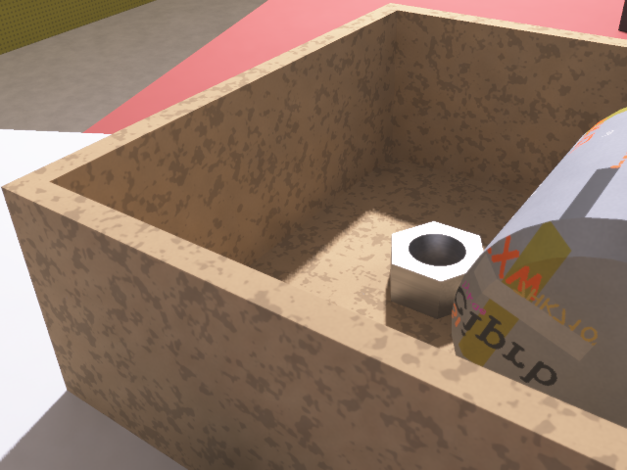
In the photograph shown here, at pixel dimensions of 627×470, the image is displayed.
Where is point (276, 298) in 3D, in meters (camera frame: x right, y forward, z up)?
(-0.007, 0.136, -0.013)

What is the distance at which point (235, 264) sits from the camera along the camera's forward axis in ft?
0.477

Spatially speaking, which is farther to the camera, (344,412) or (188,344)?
(188,344)

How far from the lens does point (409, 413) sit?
0.401ft

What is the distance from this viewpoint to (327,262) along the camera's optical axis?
0.267 m

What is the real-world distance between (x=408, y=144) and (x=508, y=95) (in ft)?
0.191

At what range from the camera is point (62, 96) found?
2882 mm

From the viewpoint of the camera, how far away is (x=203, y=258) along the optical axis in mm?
148

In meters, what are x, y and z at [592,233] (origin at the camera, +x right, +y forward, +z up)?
(0.058, 0.141, 0.000)

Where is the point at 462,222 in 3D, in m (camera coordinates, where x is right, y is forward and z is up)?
(0.063, 0.288, 0.005)

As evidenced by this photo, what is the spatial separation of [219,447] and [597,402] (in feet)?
0.301

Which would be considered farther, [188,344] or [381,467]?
[188,344]

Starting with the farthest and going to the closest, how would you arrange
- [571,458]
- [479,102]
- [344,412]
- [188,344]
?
[479,102] > [188,344] > [344,412] > [571,458]

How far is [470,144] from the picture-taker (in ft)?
1.019

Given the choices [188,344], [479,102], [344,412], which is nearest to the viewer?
[344,412]

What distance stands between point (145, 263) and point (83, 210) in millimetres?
26

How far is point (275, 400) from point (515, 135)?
0.634 feet

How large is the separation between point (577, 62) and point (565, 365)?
15.3cm

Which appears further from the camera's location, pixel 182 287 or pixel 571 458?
pixel 182 287

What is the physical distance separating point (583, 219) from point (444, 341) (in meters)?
0.095

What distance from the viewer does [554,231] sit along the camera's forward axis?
0.146m

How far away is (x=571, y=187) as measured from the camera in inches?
6.34

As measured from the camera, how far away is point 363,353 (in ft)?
0.400
